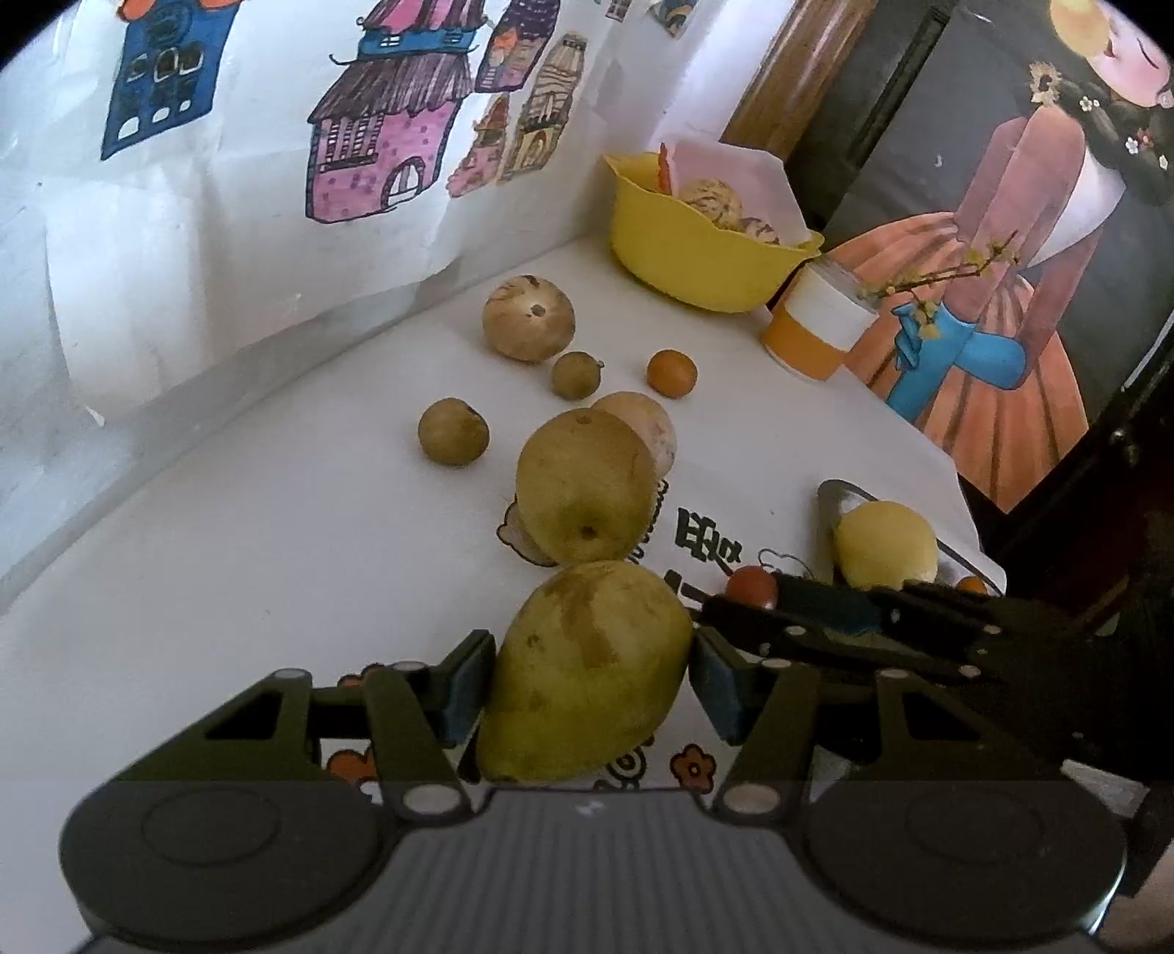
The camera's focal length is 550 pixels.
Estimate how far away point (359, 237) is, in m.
0.189
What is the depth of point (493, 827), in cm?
5.4
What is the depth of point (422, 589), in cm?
17.9
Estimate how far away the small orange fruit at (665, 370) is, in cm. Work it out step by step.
Actual span ≈ 3.2 cm
Opposite edges: (649, 362), (694, 385)
Span in pixels = sqrt((694 - 649)^2 + (385 - 362)^2) = 51 px
Depth = focal length * actual span / span in pixels = 550 * 3.2 / 51 = 34.5 cm
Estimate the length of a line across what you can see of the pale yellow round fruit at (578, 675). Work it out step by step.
Actual span ≈ 4.4 cm
Opposite edges: (497, 655), (673, 700)
Span in pixels = sqrt((673 - 497)^2 + (700 - 655)^2) = 182 px
